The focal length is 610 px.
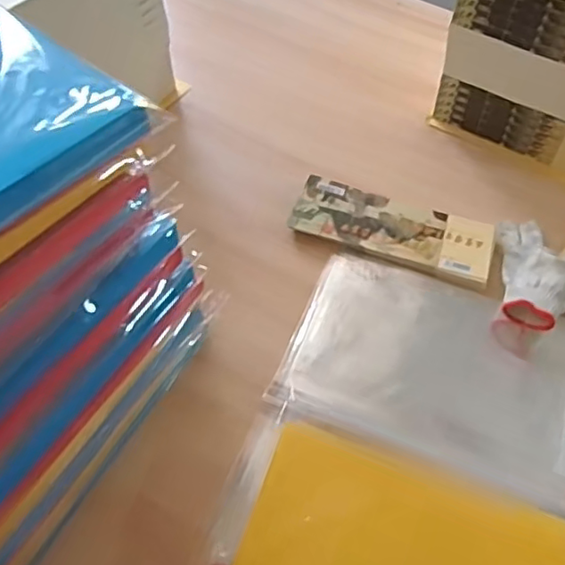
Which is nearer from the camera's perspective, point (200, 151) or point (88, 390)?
point (88, 390)

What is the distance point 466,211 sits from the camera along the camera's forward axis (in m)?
0.856

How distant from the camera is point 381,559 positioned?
526 millimetres

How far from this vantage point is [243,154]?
0.888 metres

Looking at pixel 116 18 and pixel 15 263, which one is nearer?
pixel 15 263

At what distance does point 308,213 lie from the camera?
0.801 metres

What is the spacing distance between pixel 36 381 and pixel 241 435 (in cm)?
23.8

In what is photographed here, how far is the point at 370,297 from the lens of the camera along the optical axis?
755 mm

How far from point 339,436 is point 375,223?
1.069 feet

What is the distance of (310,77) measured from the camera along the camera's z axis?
111.0 centimetres

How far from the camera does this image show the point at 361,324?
2.418 feet

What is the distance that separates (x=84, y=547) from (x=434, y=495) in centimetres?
31.9

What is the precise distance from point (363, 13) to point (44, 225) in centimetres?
93.7

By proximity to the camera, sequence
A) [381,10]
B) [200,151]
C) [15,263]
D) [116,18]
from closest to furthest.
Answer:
[15,263]
[116,18]
[200,151]
[381,10]

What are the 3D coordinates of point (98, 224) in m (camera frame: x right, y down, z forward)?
(-0.134, -0.043, 0.451)

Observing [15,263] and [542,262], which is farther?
[542,262]

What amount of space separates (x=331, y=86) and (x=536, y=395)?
26.17 inches

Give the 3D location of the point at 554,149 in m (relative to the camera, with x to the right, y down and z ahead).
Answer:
(0.401, -0.196, 0.876)

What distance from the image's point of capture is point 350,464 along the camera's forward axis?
1.814 feet

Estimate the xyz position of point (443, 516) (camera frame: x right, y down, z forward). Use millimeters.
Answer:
(144, 209, 539)

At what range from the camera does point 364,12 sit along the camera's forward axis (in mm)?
1138

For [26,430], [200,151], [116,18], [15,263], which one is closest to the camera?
[15,263]

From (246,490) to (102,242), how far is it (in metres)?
0.285
